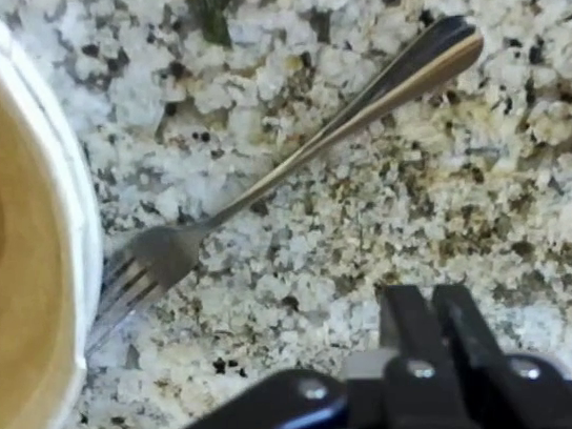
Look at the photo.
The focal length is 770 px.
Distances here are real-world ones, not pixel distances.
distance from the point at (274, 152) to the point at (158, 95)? approx 0.051 metres
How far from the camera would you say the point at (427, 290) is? Roughly 0.331 metres.
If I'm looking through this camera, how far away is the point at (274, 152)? It's about 0.312 metres away.
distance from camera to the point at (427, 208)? That's 0.317 metres.
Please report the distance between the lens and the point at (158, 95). Roughly 0.305 metres.
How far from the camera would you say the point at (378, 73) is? 0.299 metres, roughly.
